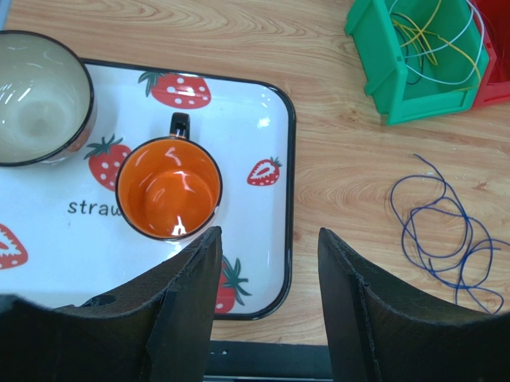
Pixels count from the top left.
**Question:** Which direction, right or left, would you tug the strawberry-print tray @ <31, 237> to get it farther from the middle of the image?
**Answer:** left

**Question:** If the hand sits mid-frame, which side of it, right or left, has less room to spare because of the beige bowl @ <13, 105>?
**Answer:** left

